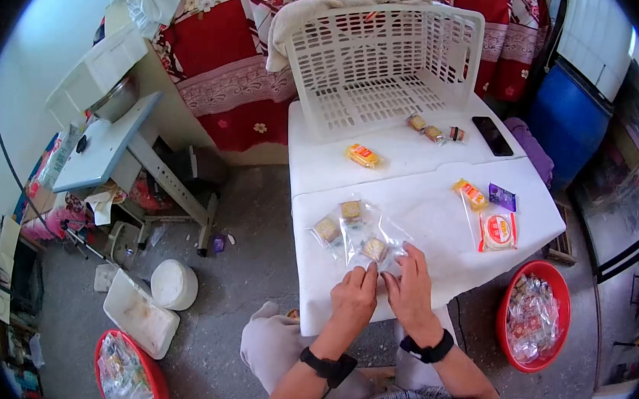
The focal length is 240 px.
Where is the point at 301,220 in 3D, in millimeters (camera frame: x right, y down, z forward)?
(-39, 45, 501)

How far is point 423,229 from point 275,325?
0.344 metres

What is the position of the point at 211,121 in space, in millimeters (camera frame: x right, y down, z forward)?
(-464, -341, 901)

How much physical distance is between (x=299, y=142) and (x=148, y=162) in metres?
0.525

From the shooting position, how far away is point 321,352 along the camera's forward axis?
0.321 m

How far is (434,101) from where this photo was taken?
2.087ft

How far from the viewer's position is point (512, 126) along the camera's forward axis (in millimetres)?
527

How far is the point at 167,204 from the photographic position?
102.4 cm

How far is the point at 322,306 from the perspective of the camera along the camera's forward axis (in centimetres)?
40.0

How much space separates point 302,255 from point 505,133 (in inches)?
26.48

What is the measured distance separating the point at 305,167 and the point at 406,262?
1.106 ft

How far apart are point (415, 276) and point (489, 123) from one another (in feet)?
3.523

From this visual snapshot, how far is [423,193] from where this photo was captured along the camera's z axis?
19.06 inches

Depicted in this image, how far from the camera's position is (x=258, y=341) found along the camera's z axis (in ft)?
1.167

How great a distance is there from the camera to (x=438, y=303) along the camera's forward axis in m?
0.414

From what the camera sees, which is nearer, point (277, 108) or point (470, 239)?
point (470, 239)

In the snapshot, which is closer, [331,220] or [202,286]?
[331,220]

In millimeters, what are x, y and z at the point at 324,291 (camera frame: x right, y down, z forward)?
(9, 170, 410)

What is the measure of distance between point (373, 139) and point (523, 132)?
505 millimetres

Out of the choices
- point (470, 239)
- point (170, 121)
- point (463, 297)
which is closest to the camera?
point (470, 239)

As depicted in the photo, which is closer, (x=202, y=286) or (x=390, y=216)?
(x=390, y=216)

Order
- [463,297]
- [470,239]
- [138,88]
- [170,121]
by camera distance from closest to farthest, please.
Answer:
[470,239] → [138,88] → [463,297] → [170,121]

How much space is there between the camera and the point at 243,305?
832mm
